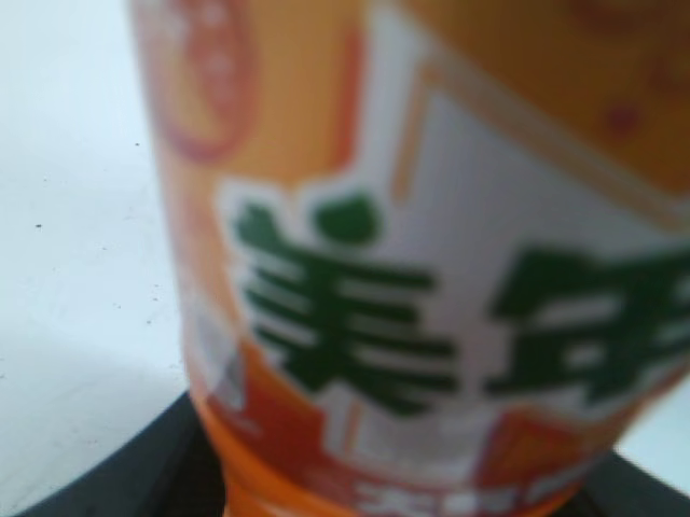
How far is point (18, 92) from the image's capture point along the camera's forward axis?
302 millimetres

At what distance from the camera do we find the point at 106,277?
0.21 meters

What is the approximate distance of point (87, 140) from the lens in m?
0.28

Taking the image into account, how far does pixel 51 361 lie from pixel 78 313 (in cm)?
2.1

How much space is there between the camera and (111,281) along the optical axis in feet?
0.70

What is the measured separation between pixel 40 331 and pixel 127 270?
38 mm

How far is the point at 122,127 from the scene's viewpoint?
0.935 ft

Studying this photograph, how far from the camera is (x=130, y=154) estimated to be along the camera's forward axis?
27.0 cm

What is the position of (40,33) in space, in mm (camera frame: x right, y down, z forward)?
(-199, -135, 350)

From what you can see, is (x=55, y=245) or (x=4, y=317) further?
(x=55, y=245)

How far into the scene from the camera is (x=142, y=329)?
0.650 feet

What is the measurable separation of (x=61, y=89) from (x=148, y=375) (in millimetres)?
203

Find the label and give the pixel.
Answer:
(431, 270)

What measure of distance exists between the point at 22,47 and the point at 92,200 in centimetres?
16.3

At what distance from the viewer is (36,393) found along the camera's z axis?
0.18 metres

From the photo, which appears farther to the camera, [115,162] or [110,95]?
[110,95]

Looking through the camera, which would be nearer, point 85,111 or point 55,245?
point 55,245

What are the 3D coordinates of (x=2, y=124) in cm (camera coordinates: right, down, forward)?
(-17.9, -6.1, 28.0)
